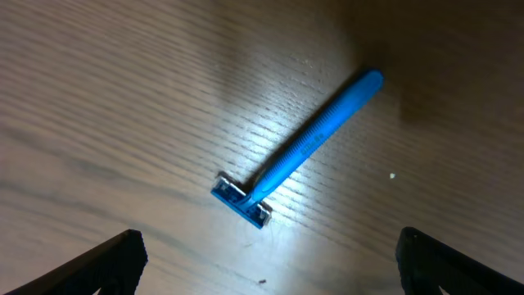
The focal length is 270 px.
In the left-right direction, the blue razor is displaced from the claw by 0.4 inches to the left.
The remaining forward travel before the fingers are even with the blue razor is 2.2 inches.
